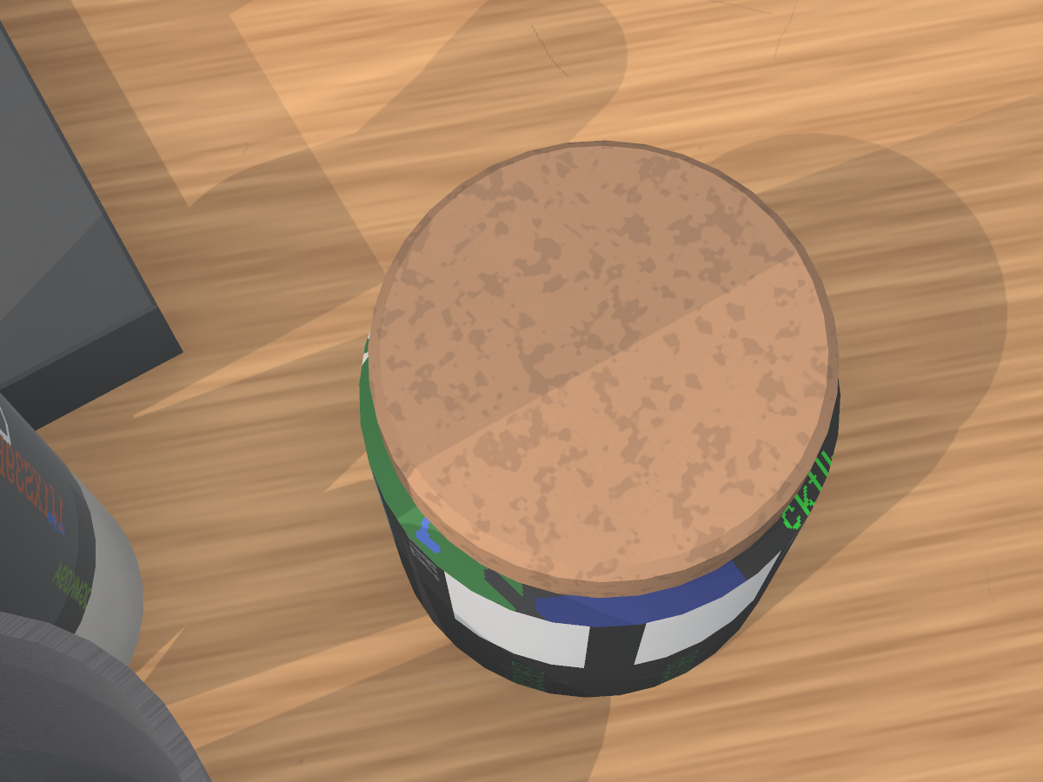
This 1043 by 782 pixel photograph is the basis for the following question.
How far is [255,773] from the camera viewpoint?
336 millimetres

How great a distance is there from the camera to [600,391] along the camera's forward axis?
0.260 meters

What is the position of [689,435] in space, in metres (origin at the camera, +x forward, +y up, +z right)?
(0.258, -0.007, 0.026)

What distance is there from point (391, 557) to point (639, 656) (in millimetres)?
73

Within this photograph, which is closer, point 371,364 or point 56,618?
point 371,364

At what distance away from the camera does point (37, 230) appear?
1.134 feet

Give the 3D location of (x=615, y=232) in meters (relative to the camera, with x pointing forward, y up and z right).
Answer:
(0.269, 0.025, 0.015)

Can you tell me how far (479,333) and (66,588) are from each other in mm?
90

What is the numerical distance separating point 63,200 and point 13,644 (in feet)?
0.446

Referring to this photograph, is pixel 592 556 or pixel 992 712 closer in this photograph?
pixel 592 556

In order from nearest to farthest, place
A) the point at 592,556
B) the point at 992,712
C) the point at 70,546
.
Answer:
the point at 592,556 → the point at 70,546 → the point at 992,712

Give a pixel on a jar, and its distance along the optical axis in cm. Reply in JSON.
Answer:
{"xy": [598, 412], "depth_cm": 25.9}

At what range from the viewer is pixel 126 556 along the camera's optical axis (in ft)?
1.113

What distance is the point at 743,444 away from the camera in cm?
25.7

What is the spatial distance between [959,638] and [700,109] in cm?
13.0

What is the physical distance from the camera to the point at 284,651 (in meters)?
0.345

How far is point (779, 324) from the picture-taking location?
0.865 feet

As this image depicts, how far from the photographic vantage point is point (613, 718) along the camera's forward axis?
1.114ft
